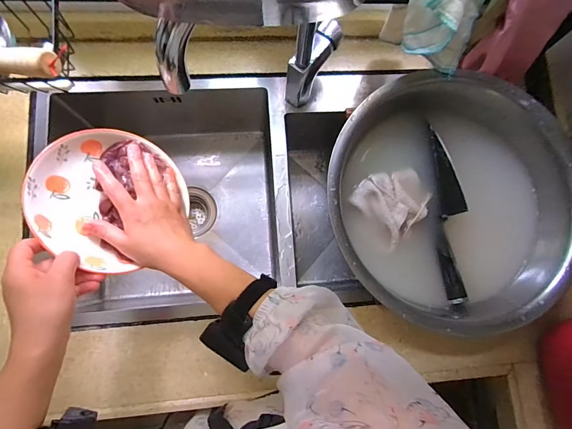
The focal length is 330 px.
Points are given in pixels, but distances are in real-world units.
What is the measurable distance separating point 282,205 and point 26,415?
388 mm

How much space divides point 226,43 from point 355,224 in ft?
1.285

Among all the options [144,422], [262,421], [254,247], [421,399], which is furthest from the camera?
[144,422]

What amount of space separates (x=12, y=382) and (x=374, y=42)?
0.689 metres

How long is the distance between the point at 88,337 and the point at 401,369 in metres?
0.450

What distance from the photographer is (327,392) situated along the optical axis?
294 millimetres

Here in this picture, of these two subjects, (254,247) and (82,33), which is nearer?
(82,33)

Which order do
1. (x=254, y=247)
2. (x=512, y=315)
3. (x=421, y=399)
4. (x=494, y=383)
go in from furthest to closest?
(x=254, y=247)
(x=494, y=383)
(x=512, y=315)
(x=421, y=399)

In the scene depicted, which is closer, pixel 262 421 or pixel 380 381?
pixel 380 381

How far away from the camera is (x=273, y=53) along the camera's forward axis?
593mm

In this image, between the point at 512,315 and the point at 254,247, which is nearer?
the point at 512,315

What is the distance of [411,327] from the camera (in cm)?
51.3

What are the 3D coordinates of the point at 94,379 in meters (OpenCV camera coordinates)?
(-0.278, 0.241, 0.497)

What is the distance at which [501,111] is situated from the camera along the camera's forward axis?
50.9cm

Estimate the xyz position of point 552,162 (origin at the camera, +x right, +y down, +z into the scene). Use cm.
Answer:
(40.0, -7.7, 48.3)

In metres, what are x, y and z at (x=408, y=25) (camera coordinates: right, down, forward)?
(0.157, -0.241, 0.418)

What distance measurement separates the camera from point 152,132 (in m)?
0.754

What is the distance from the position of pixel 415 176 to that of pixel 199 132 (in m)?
0.488

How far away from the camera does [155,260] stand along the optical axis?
1.320 ft

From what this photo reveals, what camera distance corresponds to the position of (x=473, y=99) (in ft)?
1.665

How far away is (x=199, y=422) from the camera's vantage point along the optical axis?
0.461m

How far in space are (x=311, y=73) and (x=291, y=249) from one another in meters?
0.278

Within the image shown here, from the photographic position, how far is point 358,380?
0.949 ft
